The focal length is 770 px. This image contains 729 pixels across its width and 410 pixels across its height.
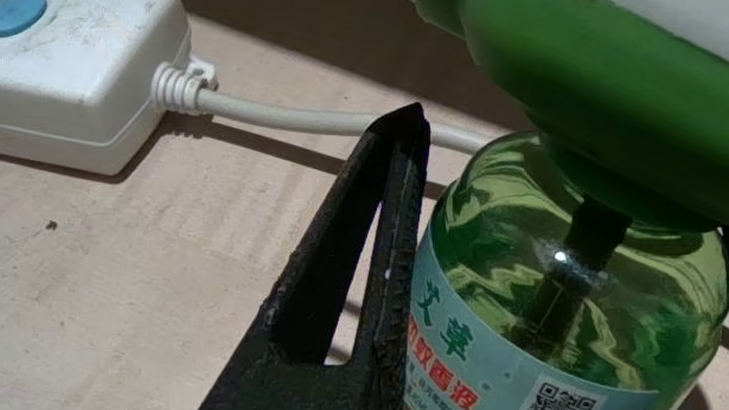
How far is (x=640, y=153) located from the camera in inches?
3.05

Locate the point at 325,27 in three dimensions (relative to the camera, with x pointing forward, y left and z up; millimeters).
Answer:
(275, 13, 63)

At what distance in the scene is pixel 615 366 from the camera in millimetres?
96

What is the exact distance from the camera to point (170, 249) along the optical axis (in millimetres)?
215

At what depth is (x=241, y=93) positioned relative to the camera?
9.96 inches

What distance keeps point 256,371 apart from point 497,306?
3.3 cm

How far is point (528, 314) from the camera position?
0.10 metres

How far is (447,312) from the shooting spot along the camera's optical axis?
0.10 metres

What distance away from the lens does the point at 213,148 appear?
23.8 cm

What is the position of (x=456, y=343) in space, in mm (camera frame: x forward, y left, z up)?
(102, -12, -18)

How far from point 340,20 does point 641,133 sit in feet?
0.70

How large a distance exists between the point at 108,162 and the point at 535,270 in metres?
0.15

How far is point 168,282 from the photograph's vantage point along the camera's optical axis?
20.8 cm

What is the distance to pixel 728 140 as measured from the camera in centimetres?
7.0

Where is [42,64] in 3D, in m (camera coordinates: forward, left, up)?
(0.211, 0.081, 0.036)

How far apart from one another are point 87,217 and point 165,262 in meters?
0.03
